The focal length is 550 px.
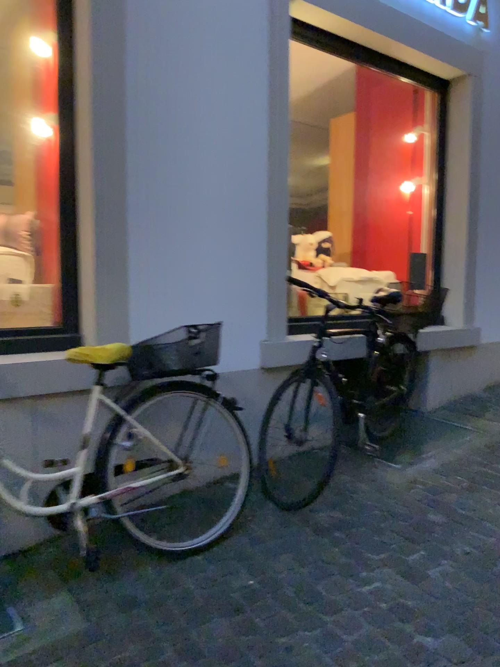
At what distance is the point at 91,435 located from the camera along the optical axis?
98.2 inches

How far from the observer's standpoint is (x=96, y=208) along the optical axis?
254cm

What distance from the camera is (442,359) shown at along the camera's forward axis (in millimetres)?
4262

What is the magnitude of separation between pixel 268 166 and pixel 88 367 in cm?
144

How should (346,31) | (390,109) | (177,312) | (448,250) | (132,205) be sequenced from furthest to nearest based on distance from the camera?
(390,109), (448,250), (346,31), (177,312), (132,205)

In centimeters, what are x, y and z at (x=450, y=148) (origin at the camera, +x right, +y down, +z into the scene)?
(157, -138, 430)

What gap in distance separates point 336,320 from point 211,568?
1.61 metres

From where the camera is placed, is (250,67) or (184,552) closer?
(184,552)

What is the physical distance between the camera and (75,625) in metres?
1.89

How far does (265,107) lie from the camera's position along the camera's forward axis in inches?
119

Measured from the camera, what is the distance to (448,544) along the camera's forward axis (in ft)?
7.58

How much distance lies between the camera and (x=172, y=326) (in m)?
2.74

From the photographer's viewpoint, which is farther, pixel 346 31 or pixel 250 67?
pixel 346 31

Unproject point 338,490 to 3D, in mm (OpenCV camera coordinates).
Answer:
(463, 846, 2855)

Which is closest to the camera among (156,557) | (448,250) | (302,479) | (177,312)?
(156,557)

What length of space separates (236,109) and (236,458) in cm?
186

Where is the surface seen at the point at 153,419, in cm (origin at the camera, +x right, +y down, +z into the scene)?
(-48, 47, 278)

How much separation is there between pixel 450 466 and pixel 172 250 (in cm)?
197

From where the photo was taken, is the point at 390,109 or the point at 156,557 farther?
the point at 390,109

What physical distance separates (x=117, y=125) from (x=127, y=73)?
243 mm

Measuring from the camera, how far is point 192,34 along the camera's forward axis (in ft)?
8.85

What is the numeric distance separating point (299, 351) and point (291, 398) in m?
0.28

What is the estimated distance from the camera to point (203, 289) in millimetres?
2869
